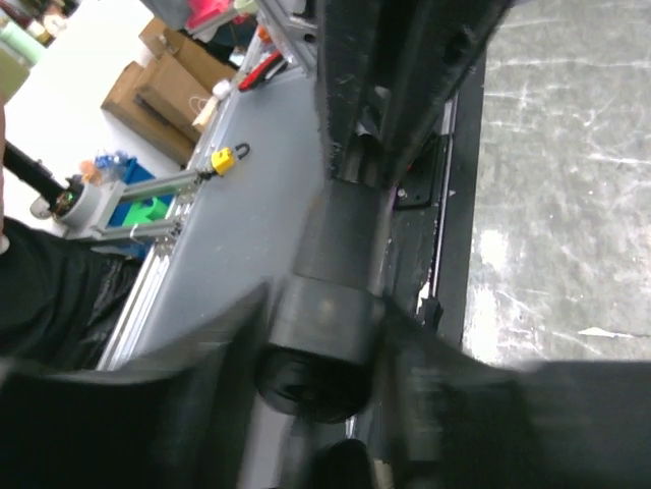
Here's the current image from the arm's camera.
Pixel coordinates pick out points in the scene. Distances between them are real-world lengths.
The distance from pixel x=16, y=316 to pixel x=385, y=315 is 901 mm.
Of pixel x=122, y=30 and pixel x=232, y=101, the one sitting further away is pixel x=122, y=30.
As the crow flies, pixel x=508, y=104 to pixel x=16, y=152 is 915 mm.
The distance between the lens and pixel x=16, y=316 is 754 mm.
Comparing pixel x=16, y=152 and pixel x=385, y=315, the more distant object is pixel x=16, y=152.
